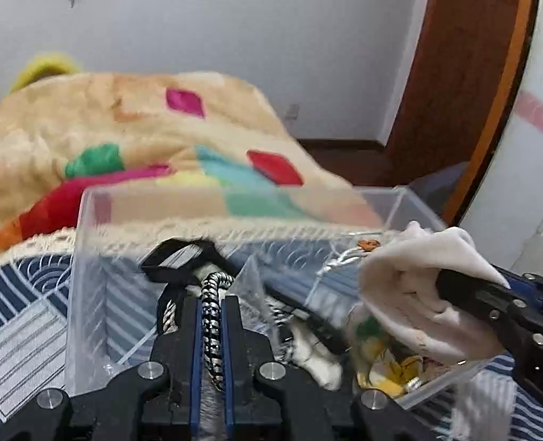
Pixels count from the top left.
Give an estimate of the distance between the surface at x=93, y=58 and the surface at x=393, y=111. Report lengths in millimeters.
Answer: approximately 1923 mm
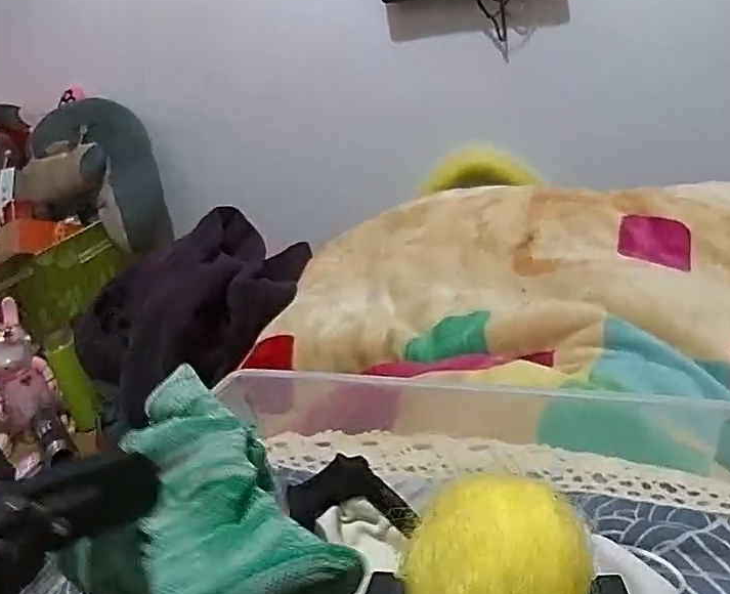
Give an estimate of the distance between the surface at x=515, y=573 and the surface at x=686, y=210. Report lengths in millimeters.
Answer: approximately 704 mm
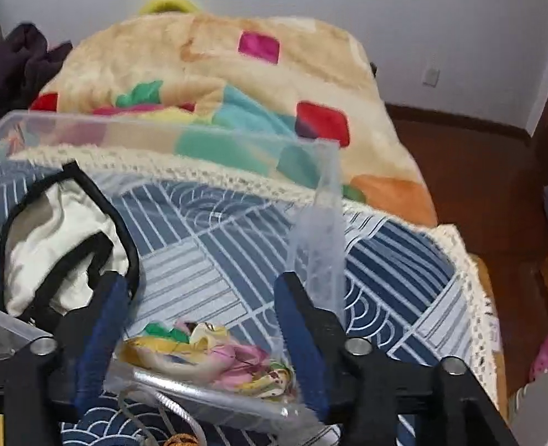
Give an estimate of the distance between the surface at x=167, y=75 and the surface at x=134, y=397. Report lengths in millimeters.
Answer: approximately 537 mm
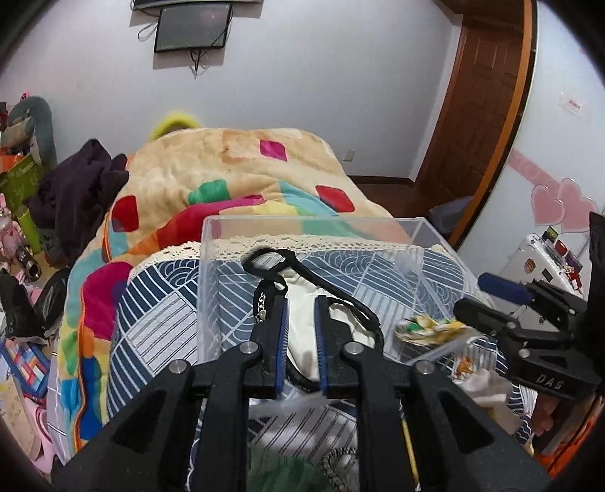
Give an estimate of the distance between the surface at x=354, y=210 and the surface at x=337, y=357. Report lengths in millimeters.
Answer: approximately 499 mm
